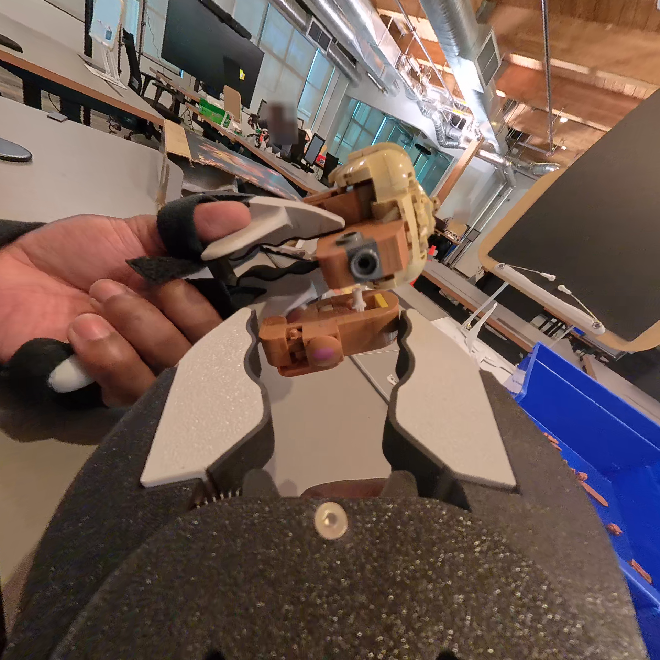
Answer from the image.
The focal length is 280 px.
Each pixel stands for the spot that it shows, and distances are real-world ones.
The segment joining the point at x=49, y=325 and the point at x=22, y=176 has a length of 34.2 centimetres.
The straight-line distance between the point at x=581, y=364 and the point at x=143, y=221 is 241.0 centimetres.
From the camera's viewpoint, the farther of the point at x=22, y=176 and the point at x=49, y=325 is the point at x=22, y=176.
